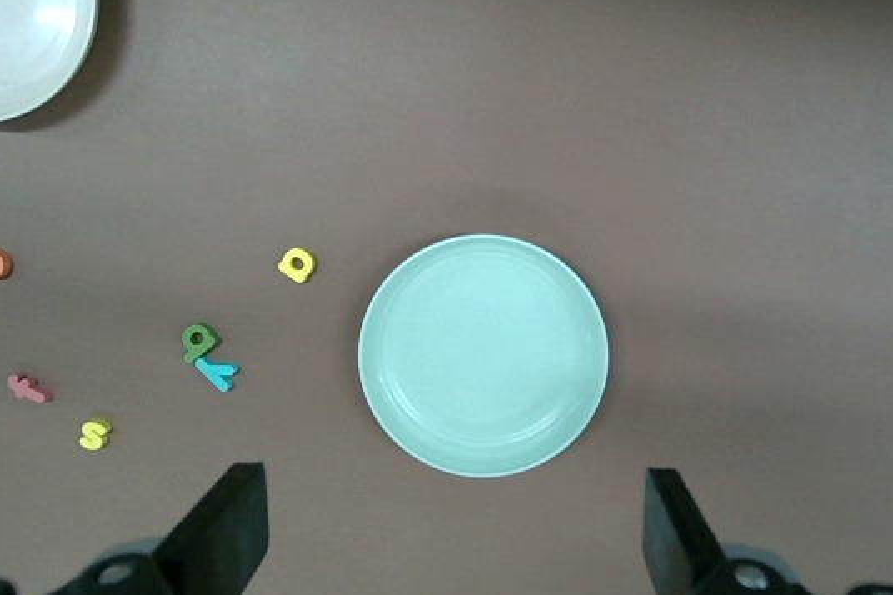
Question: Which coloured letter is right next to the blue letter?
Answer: The green one

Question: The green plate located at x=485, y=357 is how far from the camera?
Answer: 53.5 cm

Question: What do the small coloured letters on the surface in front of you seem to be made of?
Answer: They seem to be made of plastic.

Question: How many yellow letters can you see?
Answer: There are two yellow letters.

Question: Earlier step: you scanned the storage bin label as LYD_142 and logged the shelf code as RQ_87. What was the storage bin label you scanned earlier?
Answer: LYD_142

